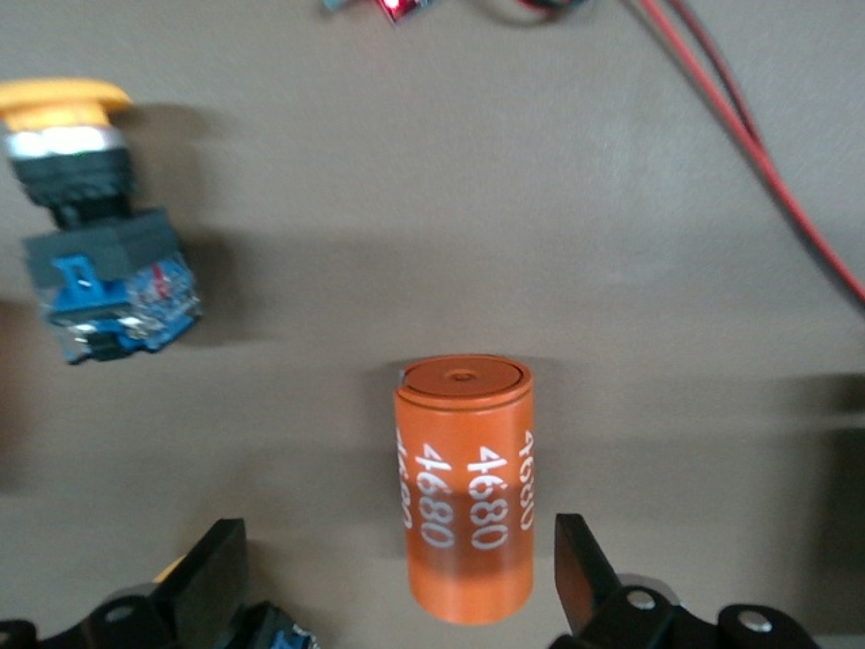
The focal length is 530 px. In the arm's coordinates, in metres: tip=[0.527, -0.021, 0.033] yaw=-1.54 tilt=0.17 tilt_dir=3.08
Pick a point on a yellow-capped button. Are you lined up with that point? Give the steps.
Yellow-capped button: at (88, 217)
Going straight down, the gripper lands at: (404, 521)
Offset right in the image ~ -0.090 m
Offset up in the image ~ 0.097 m
Image right, in the arm's axes = (cos(yaw), sin(yaw)) = (cos(-1.54), sin(-1.54)) = (0.031, -1.000)
Image up, in the arm's axes = (-sin(yaw), cos(yaw)) = (1.000, 0.031)
Move = offset right * image right + offset up * image up = -0.090 * (0.031, -1.000) + 0.097 * (1.000, 0.031) = (0.094, 0.093) m
New position = tip + move = (0.527, -0.021) + (0.094, 0.093) = (0.621, 0.072) m
Length of the move = sqrt(0.094**2 + 0.093**2) = 0.132 m
Lined up (within 0.02 m)? 0.132 >= 0.02, so no
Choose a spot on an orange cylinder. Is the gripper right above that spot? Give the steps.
Orange cylinder: at (466, 499)
Going straight down, the gripper lands at: (404, 521)
Offset right in the image ~ 0.019 m
Offset up in the image ~ 0.012 m
Image right, in the arm's axes = (cos(yaw), sin(yaw)) = (cos(-1.54), sin(-1.54)) = (0.031, -1.000)
Image up, in the arm's axes = (-sin(yaw), cos(yaw)) = (1.000, 0.031)
Move = offset right * image right + offset up * image up = 0.019 * (0.031, -1.000) + 0.012 * (1.000, 0.031) = (0.013, -0.019) m
New position = tip + move = (0.527, -0.021) + (0.013, -0.019) = (0.540, -0.040) m
Length of the move = sqrt(0.013**2 + (-0.019)**2) = 0.023 m
Lined up (within 0.02 m)? 0.023 >= 0.02, so no
